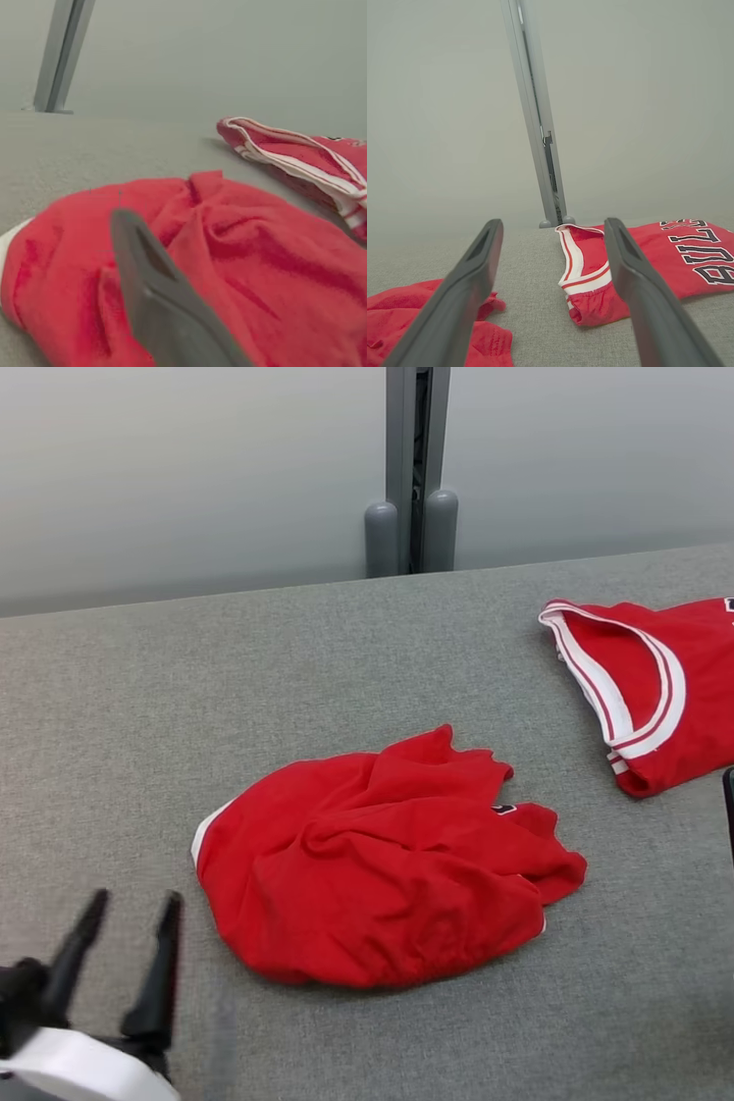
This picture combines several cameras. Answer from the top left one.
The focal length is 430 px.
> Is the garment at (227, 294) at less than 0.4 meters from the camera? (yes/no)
yes
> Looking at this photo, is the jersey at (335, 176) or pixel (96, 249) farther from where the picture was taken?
the jersey at (335, 176)
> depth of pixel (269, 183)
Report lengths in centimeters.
45.1 centimeters
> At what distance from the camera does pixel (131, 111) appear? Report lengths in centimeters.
87.8 centimeters
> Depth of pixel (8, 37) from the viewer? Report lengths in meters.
0.636 meters
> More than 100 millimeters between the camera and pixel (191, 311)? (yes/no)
no
